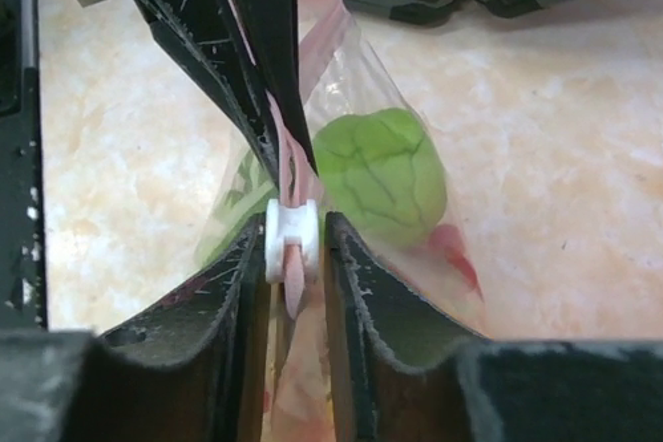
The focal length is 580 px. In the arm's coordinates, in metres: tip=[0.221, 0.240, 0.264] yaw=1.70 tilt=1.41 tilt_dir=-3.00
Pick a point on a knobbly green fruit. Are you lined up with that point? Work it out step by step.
Knobbly green fruit: pixel (393, 182)
Where the gripper would land, going straight down: (321, 383)
Offset right in the picture ≈ 0.029 m
Offset up in the picture ≈ 0.030 m
Picture right, in the arm's axes = (cos(yaw), sin(yaw)) = (cos(1.70), sin(1.70)) = (-0.129, 0.992)
Picture up, in the arm's axes = (-sin(yaw), cos(yaw)) = (-0.992, -0.129)
Move = offset right · picture right + offset up · picture up = 0.029 · (-0.129, 0.992) + 0.030 · (-0.992, -0.129) = (-0.034, 0.025) m
Target = tip + move = (0.221, 0.240) + (-0.034, 0.025) = (0.187, 0.265) m
Length of the move = √((-0.034)² + 0.025²) = 0.042 m
Lined up (within 0.02 m)? 0.042 ≥ 0.02, so no
